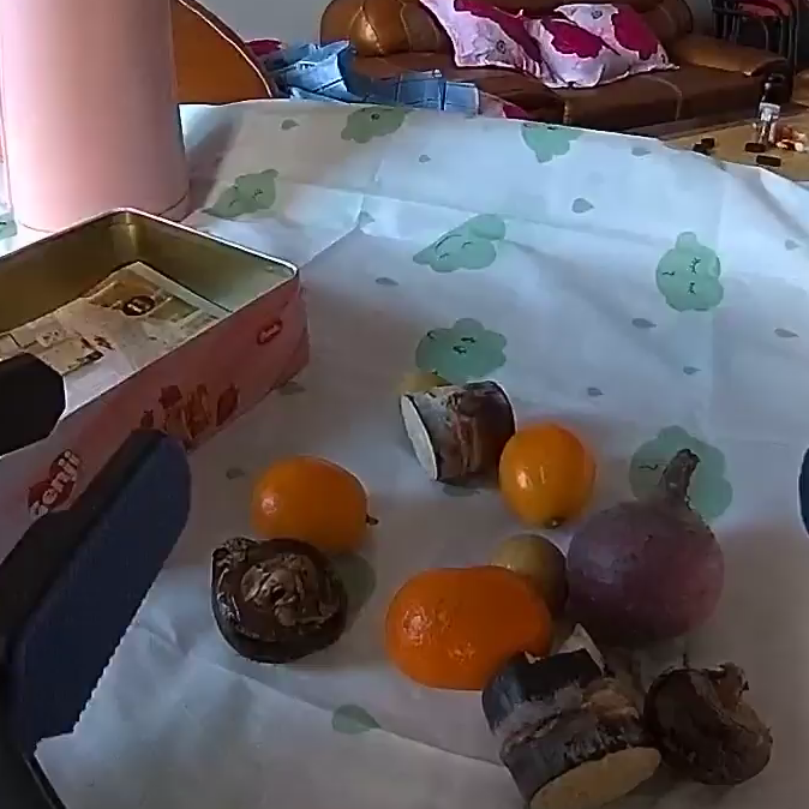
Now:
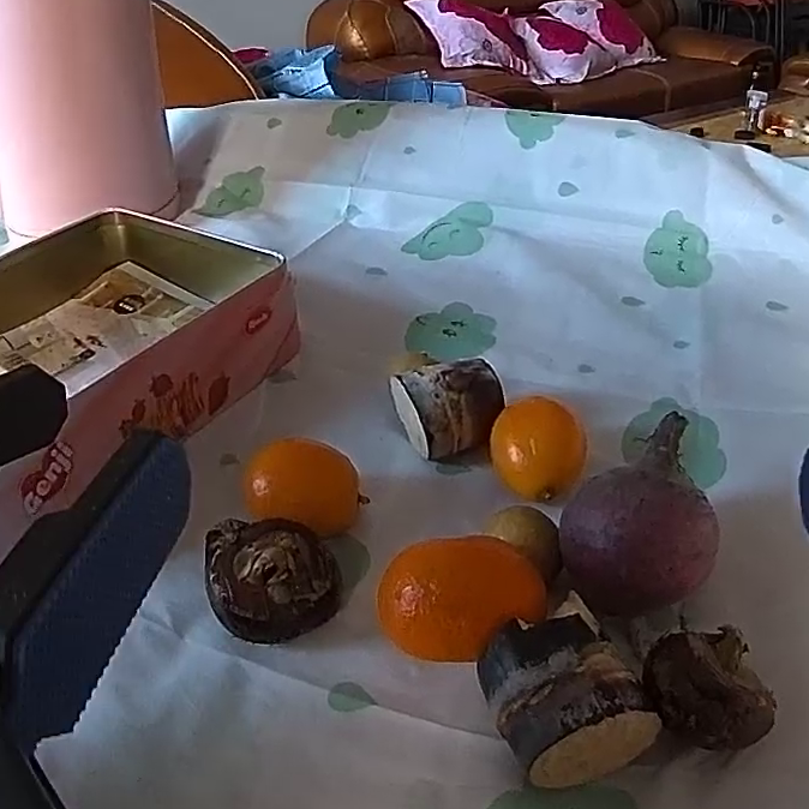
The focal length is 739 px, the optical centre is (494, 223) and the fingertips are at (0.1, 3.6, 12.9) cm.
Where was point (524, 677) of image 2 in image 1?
[529, 710]
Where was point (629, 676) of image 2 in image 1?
[632, 711]
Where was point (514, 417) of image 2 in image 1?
[524, 442]
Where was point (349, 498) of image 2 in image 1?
[357, 518]
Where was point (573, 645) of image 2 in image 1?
[578, 680]
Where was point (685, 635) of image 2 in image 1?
[688, 672]
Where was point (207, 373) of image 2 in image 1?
[216, 384]
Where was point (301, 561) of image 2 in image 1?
[309, 583]
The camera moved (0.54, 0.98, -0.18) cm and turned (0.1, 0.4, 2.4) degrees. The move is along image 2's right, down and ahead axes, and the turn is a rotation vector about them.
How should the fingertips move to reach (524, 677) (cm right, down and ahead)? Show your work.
Same point in image 1: (529, 710)
Lens distortion: too large to triangulate
Estimated depth ~ 15.5 cm
Right of the camera ~ 0.7 cm
Down from the camera ~ 11.0 cm
Offset = (right, down, depth) - fingertips = (0.7, 11.0, 15.5) - (0.1, 3.6, 12.9) = (0.6, 7.4, 2.6) cm
Is that point where the fingertips would close? no
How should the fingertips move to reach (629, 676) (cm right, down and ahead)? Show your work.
Same point in image 1: (632, 711)
Lens distortion: too large to triangulate
Estimated depth ~ 15.4 cm
Right of the camera ~ 3.3 cm
Down from the camera ~ 11.1 cm
Offset = (right, down, depth) - fingertips = (3.3, 11.1, 15.4) - (0.1, 3.6, 12.9) = (3.2, 7.5, 2.5) cm
Is that point where the fingertips would close? no
